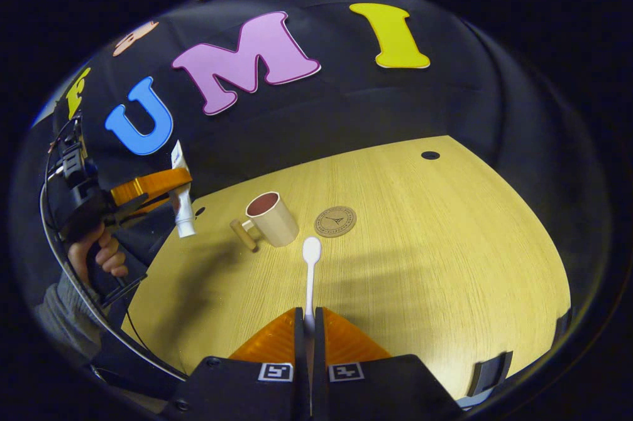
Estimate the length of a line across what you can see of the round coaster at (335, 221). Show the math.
Actual size ≈ 9.1 cm
Edge pixels: (314, 227), (356, 216)
Apparent size = √((356 − 314)² + (227 − 216)²) = 43 px
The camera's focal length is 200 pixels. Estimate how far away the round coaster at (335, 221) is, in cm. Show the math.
Distance from the camera = focal length × actual size ÷ apparent size = 200 × 9.1 ÷ 43 = 42.3 cm
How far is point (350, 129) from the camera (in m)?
0.555
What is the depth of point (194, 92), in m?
0.412
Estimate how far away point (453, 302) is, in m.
0.195
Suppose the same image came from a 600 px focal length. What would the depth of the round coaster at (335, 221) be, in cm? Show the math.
Distance from the camera = focal length × actual size ÷ apparent size = 600 × 9.1 ÷ 43 = 127.0 cm
